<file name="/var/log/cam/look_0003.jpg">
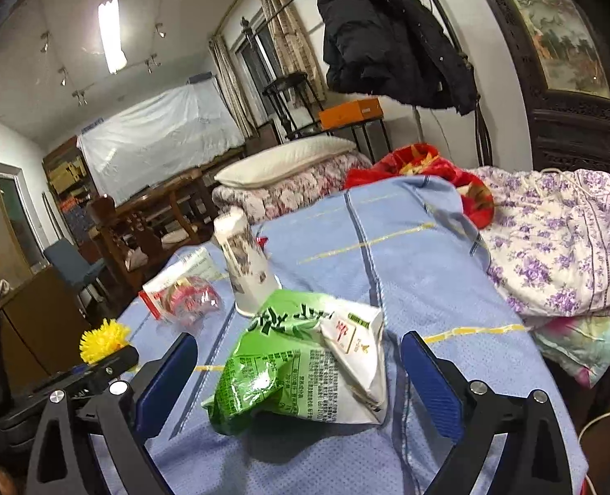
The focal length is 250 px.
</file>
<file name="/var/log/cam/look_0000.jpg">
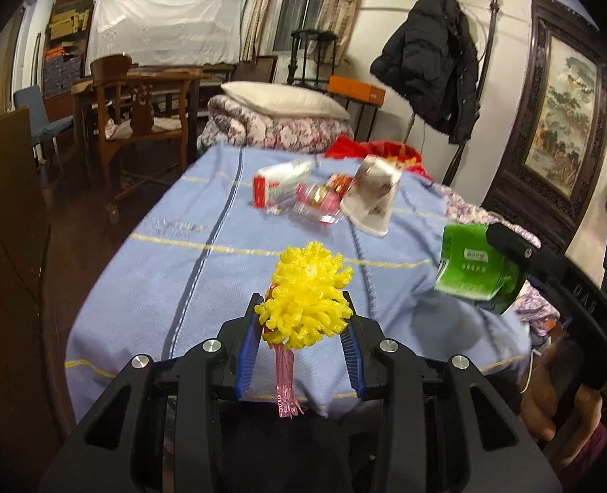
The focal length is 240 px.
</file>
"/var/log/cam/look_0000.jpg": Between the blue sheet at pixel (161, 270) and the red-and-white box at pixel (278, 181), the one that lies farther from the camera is the red-and-white box.
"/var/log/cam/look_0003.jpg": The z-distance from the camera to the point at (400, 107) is 130 cm.
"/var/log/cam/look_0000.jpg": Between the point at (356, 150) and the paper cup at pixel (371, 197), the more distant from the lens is the point at (356, 150).
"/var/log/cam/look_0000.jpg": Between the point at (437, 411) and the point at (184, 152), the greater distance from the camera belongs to the point at (184, 152).
